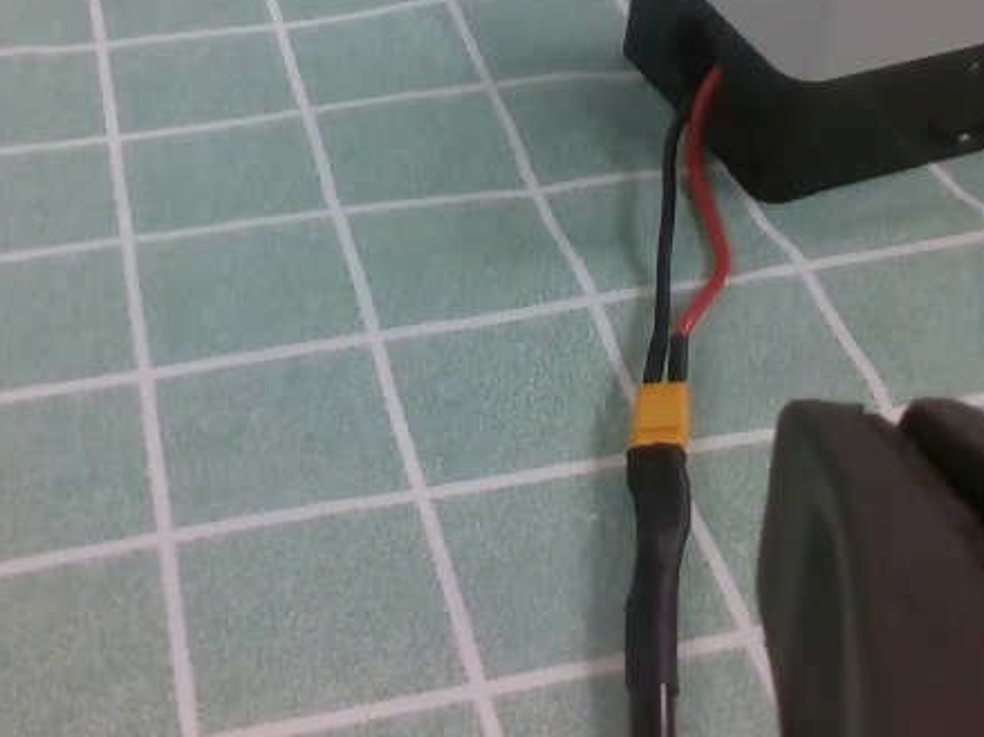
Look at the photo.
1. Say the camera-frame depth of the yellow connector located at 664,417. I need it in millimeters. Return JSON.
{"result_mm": 261}
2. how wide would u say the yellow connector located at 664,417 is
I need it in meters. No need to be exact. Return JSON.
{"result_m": 0.01}
